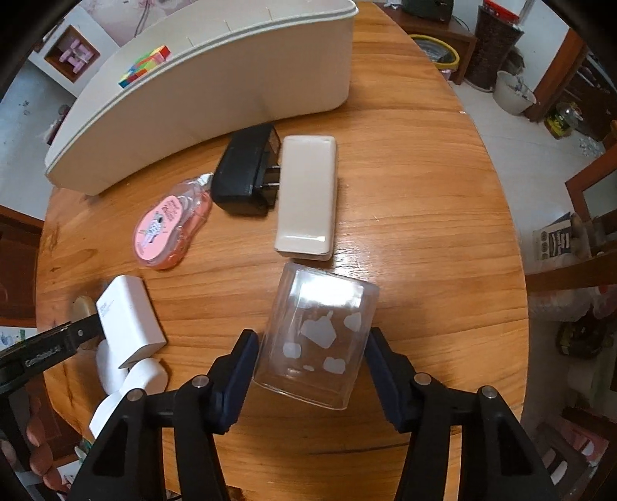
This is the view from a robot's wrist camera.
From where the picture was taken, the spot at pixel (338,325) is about 104 mm away.
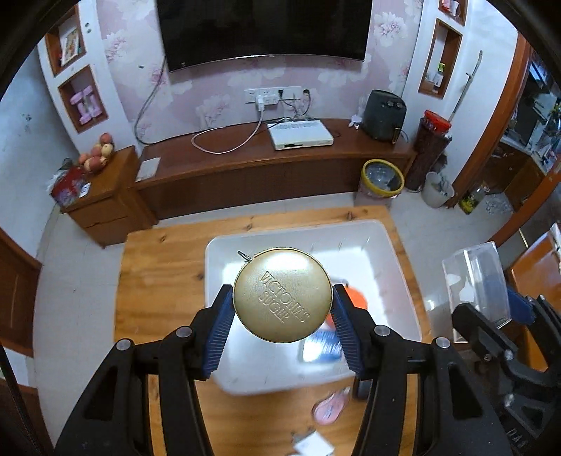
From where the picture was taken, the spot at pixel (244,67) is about 885 mm away.
